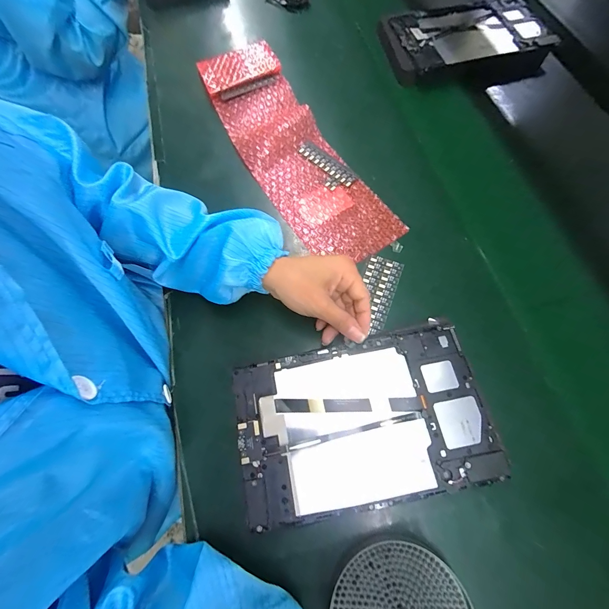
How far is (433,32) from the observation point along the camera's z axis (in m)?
0.482

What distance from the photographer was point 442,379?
12.12 inches

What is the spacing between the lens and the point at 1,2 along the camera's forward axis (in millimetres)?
484

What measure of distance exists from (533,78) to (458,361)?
49.7cm

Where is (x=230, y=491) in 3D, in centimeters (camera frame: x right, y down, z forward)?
(-7.3, 18.6, 30.5)

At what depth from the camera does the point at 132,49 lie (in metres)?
0.726

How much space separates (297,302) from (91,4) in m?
0.735

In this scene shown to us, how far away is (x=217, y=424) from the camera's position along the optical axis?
13.33 inches

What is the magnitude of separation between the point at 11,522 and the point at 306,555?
224mm

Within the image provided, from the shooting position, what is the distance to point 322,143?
1.436 feet

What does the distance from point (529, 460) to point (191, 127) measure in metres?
0.631

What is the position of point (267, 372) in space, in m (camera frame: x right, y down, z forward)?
(-0.039, 0.071, 0.324)

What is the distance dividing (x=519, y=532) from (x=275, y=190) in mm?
452

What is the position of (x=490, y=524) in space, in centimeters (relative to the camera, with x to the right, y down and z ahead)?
(16.9, 19.9, 27.8)

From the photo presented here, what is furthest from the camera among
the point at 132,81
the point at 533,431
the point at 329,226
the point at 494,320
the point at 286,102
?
the point at 132,81

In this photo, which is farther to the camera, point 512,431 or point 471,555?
point 512,431

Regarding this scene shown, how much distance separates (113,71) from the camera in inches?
28.48

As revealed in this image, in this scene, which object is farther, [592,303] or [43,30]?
[43,30]

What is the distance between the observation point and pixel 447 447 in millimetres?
286

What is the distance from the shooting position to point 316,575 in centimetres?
27.3

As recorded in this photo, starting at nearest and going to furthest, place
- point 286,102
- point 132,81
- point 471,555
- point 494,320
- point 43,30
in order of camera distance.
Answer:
1. point 471,555
2. point 494,320
3. point 286,102
4. point 43,30
5. point 132,81

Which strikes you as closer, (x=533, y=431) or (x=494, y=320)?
(x=533, y=431)

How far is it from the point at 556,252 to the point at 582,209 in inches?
3.39
